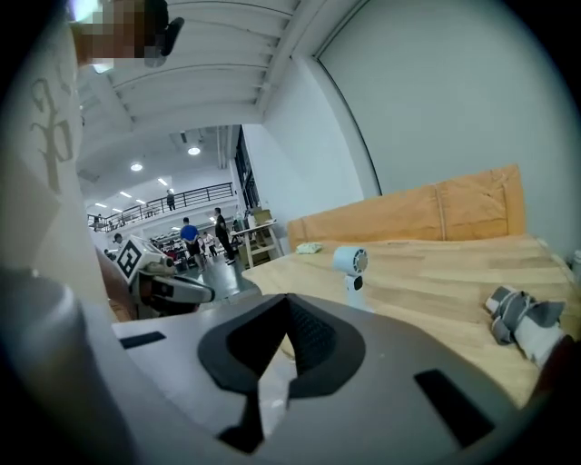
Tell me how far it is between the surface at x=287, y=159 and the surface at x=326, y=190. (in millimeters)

~771 mm

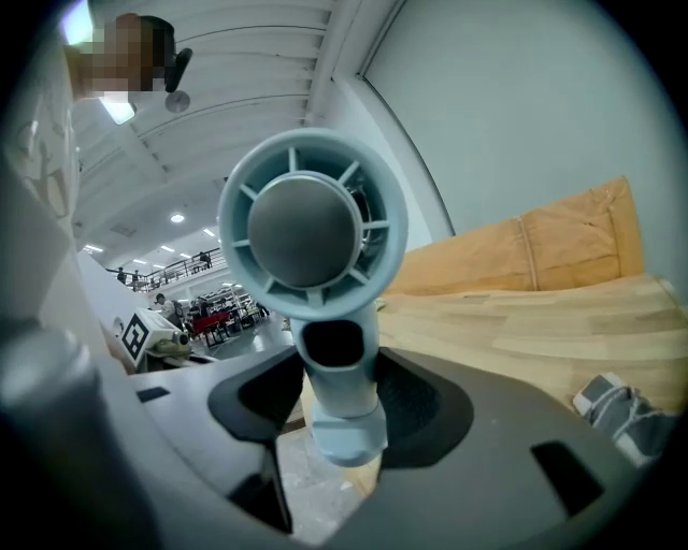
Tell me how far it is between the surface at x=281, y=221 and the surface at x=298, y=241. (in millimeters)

~10 mm

